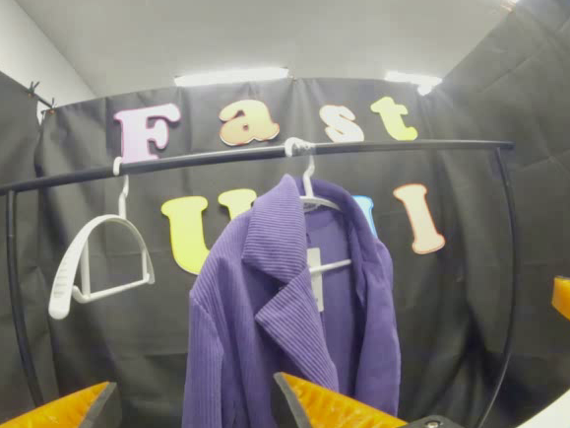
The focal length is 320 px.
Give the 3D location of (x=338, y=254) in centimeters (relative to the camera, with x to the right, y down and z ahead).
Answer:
(8.1, 6.7, 46.3)

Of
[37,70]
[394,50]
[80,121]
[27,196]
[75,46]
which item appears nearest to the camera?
[27,196]

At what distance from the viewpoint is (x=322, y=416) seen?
0.314 feet

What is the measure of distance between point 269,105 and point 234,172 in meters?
0.401

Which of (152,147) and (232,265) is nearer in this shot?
(232,265)

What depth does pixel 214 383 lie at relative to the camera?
240mm

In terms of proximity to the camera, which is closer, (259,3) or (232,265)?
(232,265)

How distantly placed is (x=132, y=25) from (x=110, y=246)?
2063mm

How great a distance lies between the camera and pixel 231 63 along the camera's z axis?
256.1 centimetres

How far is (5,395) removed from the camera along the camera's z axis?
0.547 m

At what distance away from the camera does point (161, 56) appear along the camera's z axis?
7.500 feet

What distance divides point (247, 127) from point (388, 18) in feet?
6.449

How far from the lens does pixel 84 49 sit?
188.4 cm

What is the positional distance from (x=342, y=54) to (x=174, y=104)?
6.641ft

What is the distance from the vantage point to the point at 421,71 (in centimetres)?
273.0

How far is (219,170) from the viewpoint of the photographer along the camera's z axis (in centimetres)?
112.4

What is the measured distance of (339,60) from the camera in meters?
2.638

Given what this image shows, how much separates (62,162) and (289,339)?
119.7cm

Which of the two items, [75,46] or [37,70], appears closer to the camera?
[37,70]

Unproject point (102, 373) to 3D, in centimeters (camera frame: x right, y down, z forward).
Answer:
(-56.8, 62.4, 80.3)

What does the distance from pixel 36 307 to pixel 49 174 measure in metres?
0.596

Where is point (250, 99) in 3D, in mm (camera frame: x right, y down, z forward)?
(-121, -559, 1277)

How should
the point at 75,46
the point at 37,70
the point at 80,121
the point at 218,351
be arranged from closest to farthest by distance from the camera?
1. the point at 218,351
2. the point at 80,121
3. the point at 37,70
4. the point at 75,46
